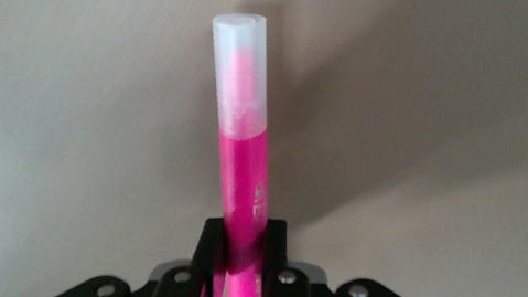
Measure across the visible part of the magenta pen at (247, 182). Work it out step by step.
Physical span ≈ 1.5 cm
Edges: (221, 183), (265, 182)
Span in pixels = √((265 − 221)² + (183 − 182)²) = 44 px
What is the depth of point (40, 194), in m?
0.180
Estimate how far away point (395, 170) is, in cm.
16.3
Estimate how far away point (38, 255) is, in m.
0.195
